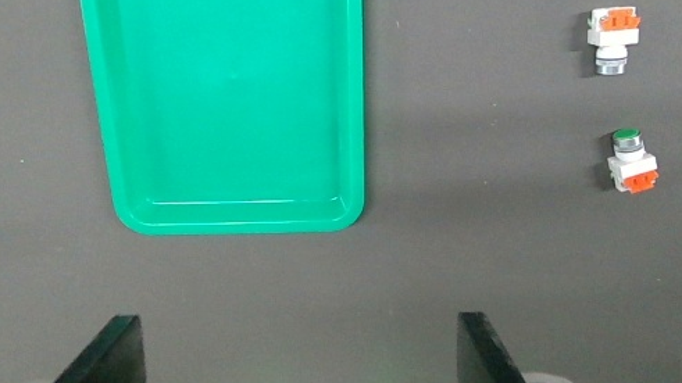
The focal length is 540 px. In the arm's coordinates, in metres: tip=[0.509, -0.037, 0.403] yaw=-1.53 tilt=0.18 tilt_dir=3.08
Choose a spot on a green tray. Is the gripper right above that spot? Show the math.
Green tray: pixel (220, 64)
Going straight down, the gripper lands at: (332, 100)
Gap right in the image ≈ -0.113 m
Gap up in the image ≈ 0.041 m
Image right, in the arm's axes = (cos(yaw), sin(yaw)) = (cos(-1.53), sin(-1.53)) = (0.041, -0.999)
Image up, in the arm's axes = (-sin(yaw), cos(yaw)) = (0.999, 0.041)
Move = gap right × image right + gap up × image up = -0.113 × (0.041, -0.999) + 0.041 × (0.999, 0.041) = (0.036, 0.115) m
New position = tip + move = (0.509, -0.037) + (0.036, 0.115) = (0.545, 0.078) m
Distance to move = √(0.036² + 0.115²) = 0.121 m
Lined up (within 0.02 m)? 0.121 ≥ 0.02, so no
